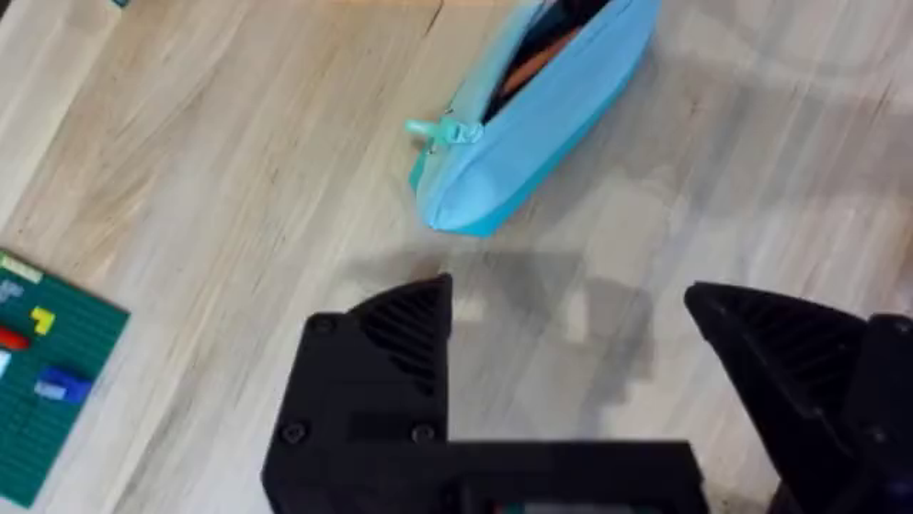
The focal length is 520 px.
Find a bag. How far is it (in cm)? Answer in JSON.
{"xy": [549, 122], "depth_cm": 32.4}
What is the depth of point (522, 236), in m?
0.39
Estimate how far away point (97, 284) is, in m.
0.39
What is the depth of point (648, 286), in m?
0.39
